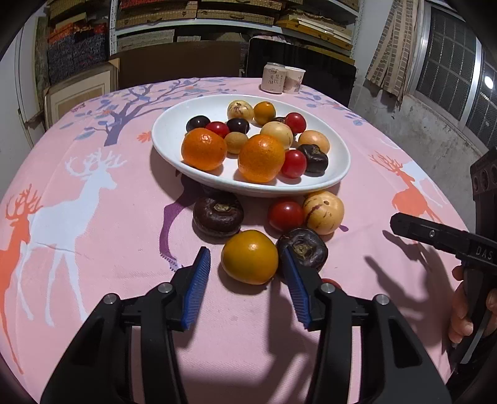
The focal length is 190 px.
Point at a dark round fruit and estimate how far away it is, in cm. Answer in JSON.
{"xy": [199, 121], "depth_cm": 22.2}
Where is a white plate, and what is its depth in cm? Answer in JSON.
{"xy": [168, 131], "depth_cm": 21.8}
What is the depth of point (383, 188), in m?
0.239
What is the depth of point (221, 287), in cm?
12.6
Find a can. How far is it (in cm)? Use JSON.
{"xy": [275, 72], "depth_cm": 42.8}
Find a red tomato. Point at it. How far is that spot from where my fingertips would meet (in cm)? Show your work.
Where the fingertips would meet: at (245, 254), depth ~ 13.1 cm
Red tomato: at (285, 213), depth ~ 15.0 cm
Forward = object depth - fingertip depth = 15.0 - 13.1 = 1.9 cm
Right of the fingertips ~ 3.2 cm
Down from the fingertips ~ -2.8 cm
Straight-line distance = sqrt(forward**2 + right**2 + down**2) = sqrt(1.9**2 + 3.2**2 + (-2.8)**2) = 4.7 cm
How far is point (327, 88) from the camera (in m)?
1.257
